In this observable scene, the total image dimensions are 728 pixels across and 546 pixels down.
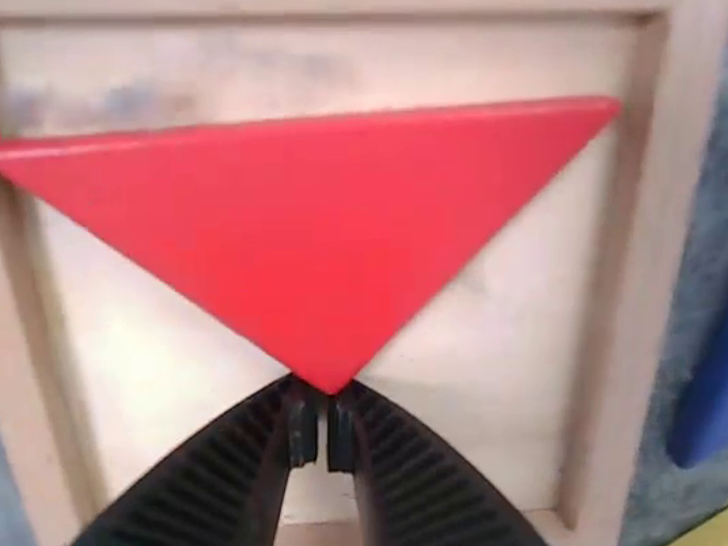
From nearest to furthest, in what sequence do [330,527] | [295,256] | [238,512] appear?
[238,512] → [295,256] → [330,527]

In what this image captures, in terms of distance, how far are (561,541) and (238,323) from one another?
0.09 meters

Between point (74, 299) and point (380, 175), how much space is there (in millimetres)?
62

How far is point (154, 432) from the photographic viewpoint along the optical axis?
12.6cm

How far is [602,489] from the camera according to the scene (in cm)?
12.9

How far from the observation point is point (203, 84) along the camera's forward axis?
102 millimetres

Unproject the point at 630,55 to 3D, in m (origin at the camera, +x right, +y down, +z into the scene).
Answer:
(0.045, -0.037, 0.105)

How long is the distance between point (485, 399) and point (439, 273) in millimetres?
34

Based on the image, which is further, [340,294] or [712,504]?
[712,504]

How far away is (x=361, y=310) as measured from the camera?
113 mm

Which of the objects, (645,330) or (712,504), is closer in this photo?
(645,330)

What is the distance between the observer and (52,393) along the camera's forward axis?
0.377ft

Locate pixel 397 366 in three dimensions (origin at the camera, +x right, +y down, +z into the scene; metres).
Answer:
(0.007, 0.019, 0.126)

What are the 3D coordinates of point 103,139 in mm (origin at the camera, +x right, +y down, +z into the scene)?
(-41, -21, 99)

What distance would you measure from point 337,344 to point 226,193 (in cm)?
3.4

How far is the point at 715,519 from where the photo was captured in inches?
5.54

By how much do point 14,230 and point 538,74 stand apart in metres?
0.09

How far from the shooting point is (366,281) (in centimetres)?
11.2

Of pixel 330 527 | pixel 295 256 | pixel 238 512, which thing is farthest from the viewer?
pixel 330 527

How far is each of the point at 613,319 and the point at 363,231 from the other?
5.1cm

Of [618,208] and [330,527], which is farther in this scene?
[330,527]

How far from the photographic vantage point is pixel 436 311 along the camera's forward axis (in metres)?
0.12

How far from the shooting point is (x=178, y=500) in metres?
0.09
